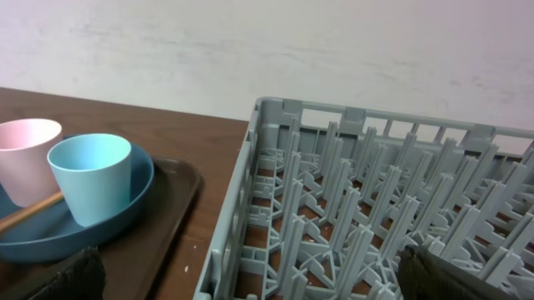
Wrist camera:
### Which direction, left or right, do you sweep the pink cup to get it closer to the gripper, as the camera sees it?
right

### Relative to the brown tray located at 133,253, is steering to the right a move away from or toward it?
away from

